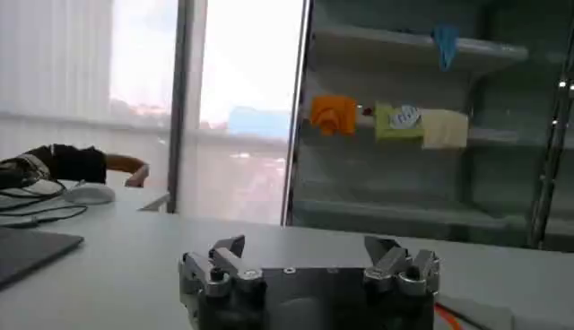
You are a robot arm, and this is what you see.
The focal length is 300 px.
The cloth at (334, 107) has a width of 17 cm.
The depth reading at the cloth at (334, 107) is 116 cm.
